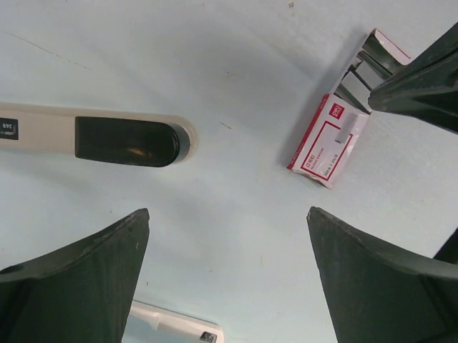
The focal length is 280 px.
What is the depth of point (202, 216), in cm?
23.4
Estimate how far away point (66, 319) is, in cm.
7.4
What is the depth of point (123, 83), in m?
0.208
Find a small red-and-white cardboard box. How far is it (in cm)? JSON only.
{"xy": [338, 124], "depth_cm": 22.3}
